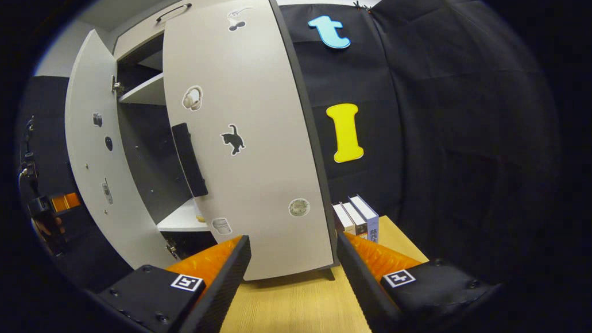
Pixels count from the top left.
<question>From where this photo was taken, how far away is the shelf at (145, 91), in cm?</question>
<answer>34.4 centimeters.</answer>
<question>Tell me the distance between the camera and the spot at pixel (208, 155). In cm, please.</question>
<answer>32.9 centimeters.</answer>
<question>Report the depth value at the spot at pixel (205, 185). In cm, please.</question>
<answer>31.4 centimeters.</answer>
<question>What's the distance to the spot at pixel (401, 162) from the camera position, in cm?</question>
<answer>95.3 centimeters.</answer>
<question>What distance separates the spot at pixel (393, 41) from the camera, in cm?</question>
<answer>66.6 centimeters.</answer>
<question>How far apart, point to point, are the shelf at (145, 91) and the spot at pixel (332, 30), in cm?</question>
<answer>91.5 centimeters.</answer>
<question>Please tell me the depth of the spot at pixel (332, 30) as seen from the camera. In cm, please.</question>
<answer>69.0 centimeters.</answer>
